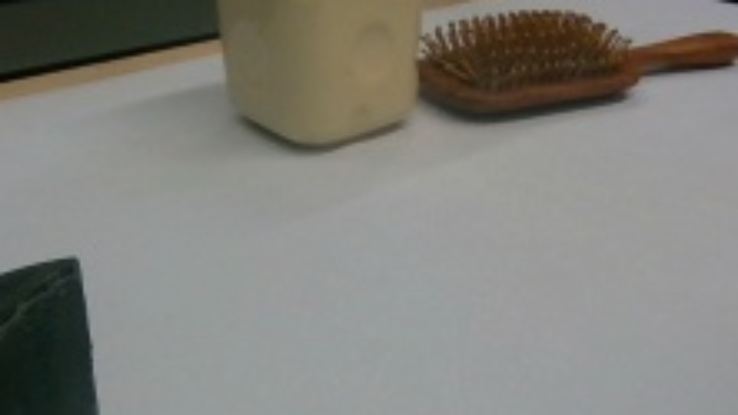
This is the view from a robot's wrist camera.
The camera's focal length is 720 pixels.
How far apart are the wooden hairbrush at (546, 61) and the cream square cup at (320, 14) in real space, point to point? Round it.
15 centimetres
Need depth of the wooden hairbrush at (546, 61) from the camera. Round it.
41 centimetres
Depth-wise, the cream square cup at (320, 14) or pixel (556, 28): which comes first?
the cream square cup at (320, 14)
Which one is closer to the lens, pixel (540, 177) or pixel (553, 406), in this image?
pixel (553, 406)
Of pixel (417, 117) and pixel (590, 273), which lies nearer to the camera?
pixel (590, 273)
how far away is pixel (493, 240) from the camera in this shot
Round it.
29 centimetres
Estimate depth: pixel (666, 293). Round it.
26 centimetres
